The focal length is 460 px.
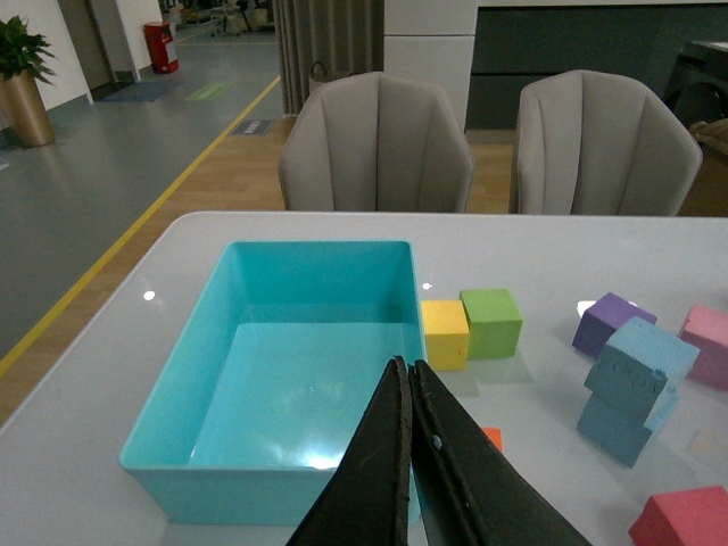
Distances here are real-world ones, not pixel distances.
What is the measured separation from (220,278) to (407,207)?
22.74 inches

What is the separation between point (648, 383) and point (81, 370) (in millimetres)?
609

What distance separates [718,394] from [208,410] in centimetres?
56.1

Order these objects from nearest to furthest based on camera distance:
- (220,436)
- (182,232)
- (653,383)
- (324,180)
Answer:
(653,383), (220,436), (182,232), (324,180)

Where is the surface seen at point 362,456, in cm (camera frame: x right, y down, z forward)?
(0.0, 2.7, 6.9)

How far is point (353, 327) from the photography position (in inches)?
23.46

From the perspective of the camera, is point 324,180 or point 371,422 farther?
point 324,180

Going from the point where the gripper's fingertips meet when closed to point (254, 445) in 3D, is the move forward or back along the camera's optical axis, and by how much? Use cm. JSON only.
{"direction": "forward", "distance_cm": 35.0}

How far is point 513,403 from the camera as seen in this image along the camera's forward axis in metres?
0.495

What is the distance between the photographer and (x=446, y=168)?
955 mm

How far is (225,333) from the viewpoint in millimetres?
545

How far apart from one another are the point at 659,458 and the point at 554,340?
0.175m

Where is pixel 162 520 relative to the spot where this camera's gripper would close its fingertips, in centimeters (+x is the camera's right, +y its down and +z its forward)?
(-18.6, 19.0, 29.4)

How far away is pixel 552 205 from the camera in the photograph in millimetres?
976

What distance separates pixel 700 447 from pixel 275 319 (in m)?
0.494

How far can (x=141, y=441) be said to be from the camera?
1.160ft

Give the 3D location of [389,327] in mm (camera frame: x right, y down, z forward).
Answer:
(34, 62, 593)

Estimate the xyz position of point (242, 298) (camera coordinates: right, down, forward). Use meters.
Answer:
(-0.162, 0.025, 0.610)

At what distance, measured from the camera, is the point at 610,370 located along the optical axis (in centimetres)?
40.2

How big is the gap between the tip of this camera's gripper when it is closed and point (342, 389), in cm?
42.2

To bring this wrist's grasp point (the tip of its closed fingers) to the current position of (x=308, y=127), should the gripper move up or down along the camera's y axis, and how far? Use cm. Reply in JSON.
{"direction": "up", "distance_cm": 34.3}

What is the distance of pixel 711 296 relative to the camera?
654 mm

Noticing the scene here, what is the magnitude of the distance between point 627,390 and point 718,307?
0.359 m

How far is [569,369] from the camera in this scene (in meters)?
0.535

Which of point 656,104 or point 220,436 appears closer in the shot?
point 220,436

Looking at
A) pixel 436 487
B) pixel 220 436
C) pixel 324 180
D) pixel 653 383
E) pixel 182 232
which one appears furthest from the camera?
pixel 324 180

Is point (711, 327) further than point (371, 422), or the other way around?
point (711, 327)
